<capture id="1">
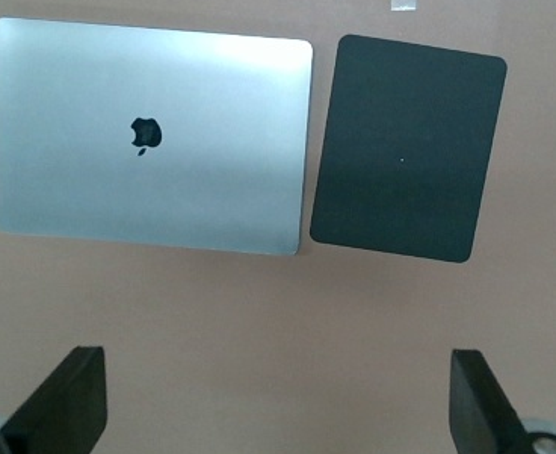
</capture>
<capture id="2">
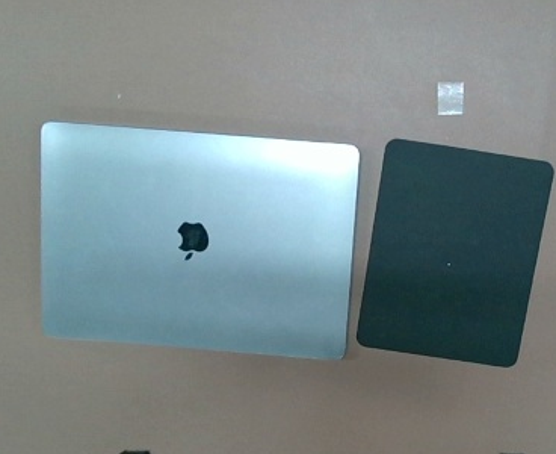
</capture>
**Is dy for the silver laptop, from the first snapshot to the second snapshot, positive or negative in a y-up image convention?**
Negative.

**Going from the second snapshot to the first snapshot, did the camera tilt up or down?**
Down.

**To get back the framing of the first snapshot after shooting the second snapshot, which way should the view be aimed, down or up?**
Down.

